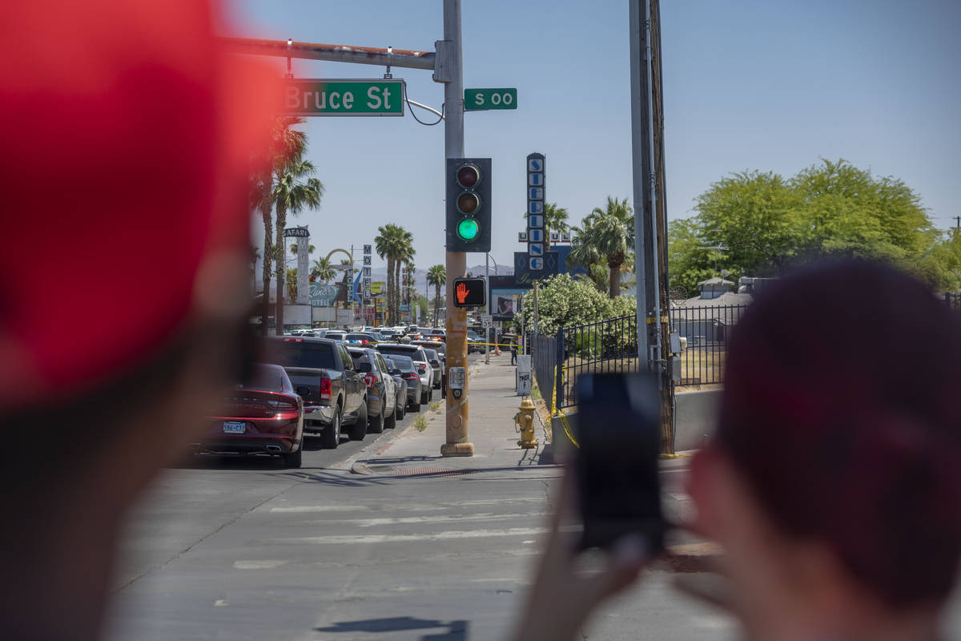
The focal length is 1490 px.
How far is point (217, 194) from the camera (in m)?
1.25
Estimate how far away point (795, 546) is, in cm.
125.5
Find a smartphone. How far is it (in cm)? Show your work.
Pixel: (619, 458)
Edge pixels: (615, 374), (621, 535)
Size in the image = sqrt((621 - 615)^2 + (535 - 374)^2) = 161 px
Physical size ≈ 14.0 cm
Depth = focal length * physical size / size in the image = 1490 * 14.0 / 161 = 129.6 cm
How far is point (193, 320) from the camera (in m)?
1.26
